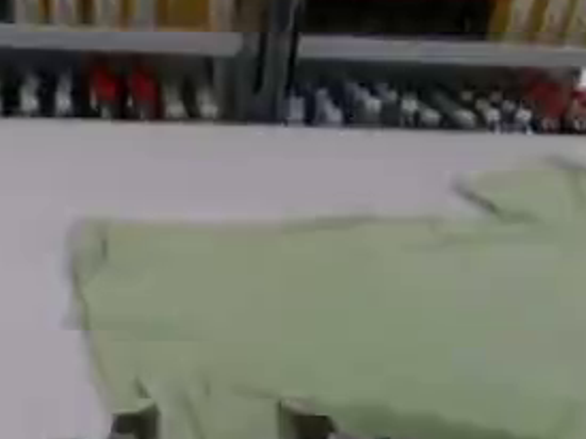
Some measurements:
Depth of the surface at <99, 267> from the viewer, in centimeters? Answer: Roughly 43.6 centimeters from the viewpoint.
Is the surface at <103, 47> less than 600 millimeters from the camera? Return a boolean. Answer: False
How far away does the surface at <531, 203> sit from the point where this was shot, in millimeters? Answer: Approximately 634 millimeters.
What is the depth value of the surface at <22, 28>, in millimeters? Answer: It's 1225 millimeters away.
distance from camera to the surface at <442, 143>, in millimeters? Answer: 751 millimeters or so.
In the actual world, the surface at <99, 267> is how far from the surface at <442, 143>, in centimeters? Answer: Around 42.9 centimeters, point to point.
